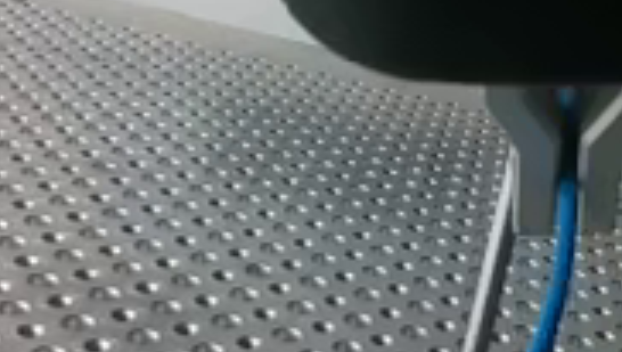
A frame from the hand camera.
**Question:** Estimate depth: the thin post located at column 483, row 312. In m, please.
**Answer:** Approx. 0.299m.

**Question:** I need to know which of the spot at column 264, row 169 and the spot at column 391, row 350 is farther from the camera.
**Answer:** The spot at column 264, row 169.

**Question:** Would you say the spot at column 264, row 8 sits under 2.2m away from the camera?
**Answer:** Yes.

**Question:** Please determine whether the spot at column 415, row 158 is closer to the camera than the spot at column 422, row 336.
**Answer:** No.

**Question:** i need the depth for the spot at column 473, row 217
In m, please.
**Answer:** Approx. 0.464m.

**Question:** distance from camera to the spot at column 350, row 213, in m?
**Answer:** Approx. 0.444m.

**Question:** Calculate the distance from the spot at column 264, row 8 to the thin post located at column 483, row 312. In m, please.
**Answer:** Approx. 0.901m.

